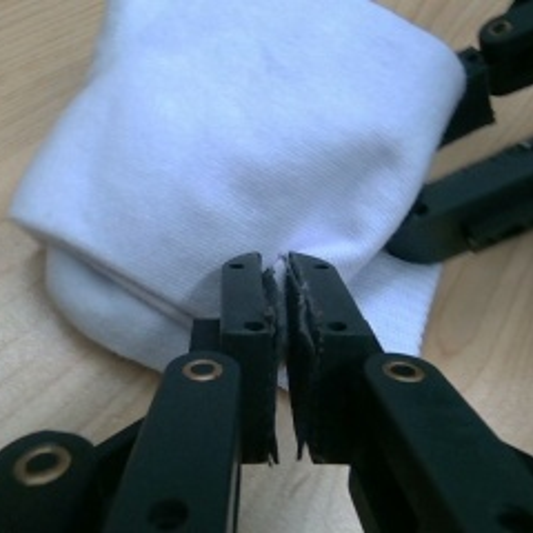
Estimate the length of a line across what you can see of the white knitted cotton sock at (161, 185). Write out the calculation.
Physical span ≈ 7.9 cm
Edges: (18, 185), (420, 185)
Span in pixels = 420 - 18 = 402 px
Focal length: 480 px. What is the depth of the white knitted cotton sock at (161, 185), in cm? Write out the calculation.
Depth = focal length · physical span / span in pixels = 480 · 7.9 / 402 = 9.4 cm
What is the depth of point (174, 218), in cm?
8.9
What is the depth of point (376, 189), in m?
0.093
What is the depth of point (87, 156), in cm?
9.2
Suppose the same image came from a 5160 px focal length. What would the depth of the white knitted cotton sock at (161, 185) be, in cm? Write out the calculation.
Depth = focal length · physical span / span in pixels = 5160 · 7.9 / 402 = 101.4 cm
